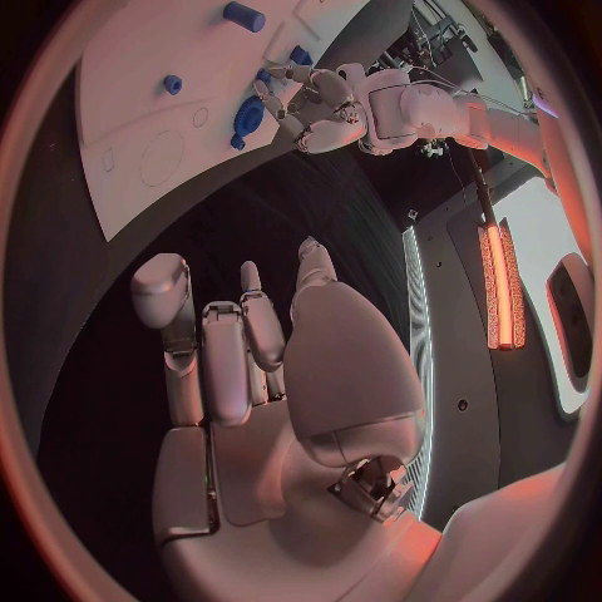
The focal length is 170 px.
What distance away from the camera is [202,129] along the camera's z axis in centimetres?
15.1
